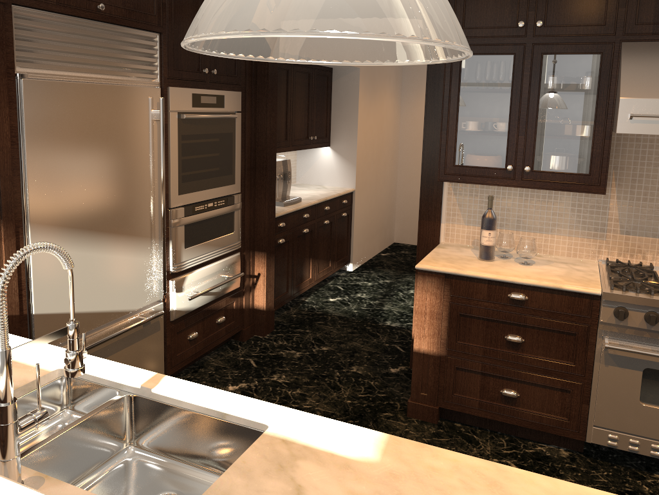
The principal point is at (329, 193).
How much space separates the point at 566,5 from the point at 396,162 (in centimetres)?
441

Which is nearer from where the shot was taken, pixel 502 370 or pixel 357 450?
pixel 357 450

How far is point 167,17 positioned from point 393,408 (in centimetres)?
260

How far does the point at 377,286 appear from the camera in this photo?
5.68 meters

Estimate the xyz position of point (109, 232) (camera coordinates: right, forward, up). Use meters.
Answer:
(-1.13, 2.93, -0.20)

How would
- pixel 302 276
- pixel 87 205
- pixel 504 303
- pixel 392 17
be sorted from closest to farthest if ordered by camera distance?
pixel 392 17 → pixel 87 205 → pixel 504 303 → pixel 302 276

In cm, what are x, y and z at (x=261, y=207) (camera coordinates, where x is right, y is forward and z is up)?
(-50, 422, -10)

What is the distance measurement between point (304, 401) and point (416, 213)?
4.33 m

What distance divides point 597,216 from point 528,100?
829 mm

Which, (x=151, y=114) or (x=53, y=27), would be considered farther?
(x=151, y=114)

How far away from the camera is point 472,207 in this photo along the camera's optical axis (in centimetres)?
361

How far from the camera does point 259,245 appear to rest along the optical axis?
4.27 m

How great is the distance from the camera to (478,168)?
327cm

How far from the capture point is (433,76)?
360 centimetres

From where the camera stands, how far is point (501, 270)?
10.1 feet

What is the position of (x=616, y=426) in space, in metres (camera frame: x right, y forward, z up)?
(1.44, 2.84, -1.16)

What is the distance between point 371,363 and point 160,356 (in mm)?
1431

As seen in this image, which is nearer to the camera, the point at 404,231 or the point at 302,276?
the point at 302,276

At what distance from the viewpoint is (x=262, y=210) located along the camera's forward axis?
423cm

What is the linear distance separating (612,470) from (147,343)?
2.56m

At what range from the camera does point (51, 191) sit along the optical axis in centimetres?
258

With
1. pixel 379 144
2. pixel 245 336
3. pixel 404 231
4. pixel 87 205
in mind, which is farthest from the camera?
pixel 404 231

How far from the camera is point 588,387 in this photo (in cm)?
288
